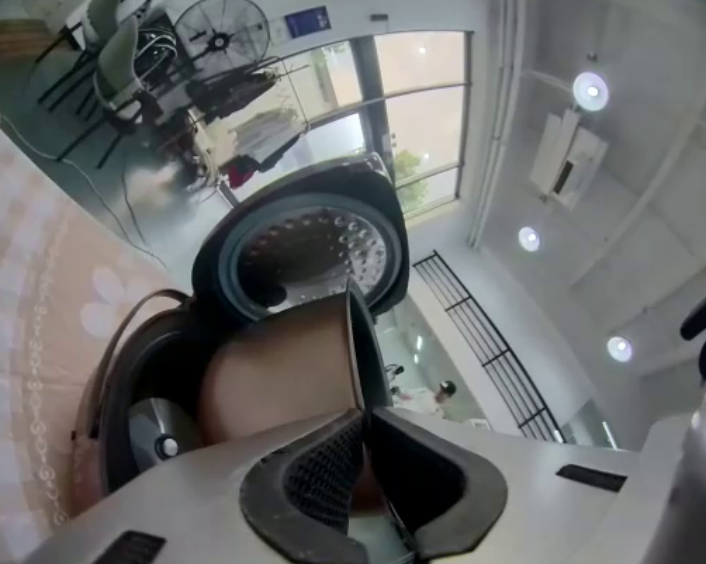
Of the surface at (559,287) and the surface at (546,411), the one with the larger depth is the surface at (559,287).
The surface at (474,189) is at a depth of 4.27 m.
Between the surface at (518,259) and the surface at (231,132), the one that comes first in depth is the surface at (231,132).
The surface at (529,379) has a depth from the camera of 3.57 m.
